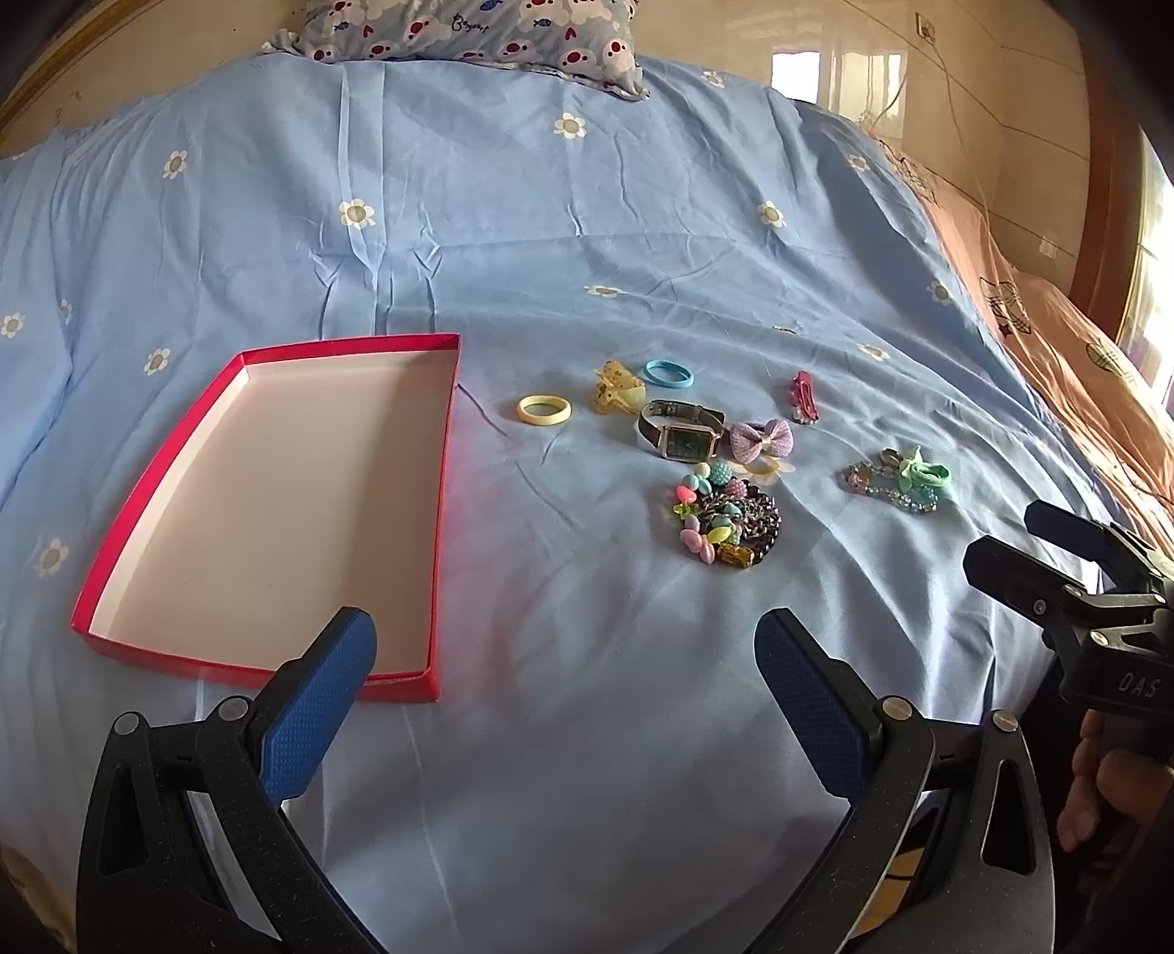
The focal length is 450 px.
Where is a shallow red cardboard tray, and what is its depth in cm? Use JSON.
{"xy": [291, 498], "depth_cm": 23.9}
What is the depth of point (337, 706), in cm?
7.9
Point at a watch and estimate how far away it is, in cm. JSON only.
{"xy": [690, 442], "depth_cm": 27.8}
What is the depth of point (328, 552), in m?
0.21
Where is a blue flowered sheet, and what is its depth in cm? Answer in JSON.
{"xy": [605, 783], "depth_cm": 13.3}
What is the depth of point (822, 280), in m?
0.56
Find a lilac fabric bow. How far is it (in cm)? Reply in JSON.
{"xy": [748, 439], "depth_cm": 28.4}
